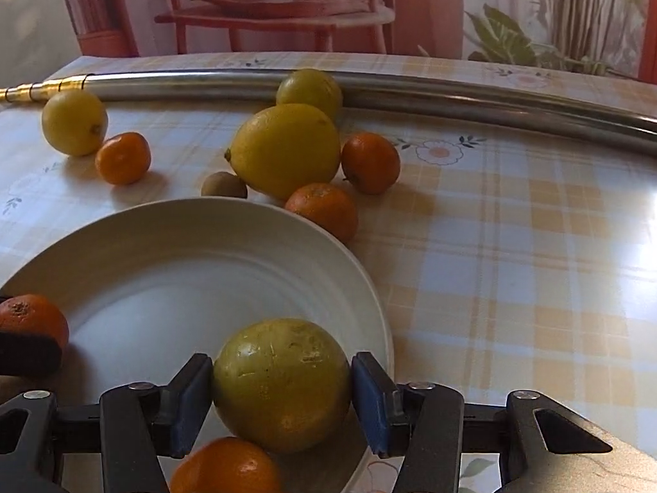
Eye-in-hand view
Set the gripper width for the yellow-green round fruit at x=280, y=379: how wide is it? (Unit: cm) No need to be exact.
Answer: ~4 cm.
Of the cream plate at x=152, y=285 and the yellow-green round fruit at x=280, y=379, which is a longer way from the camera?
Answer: The cream plate.
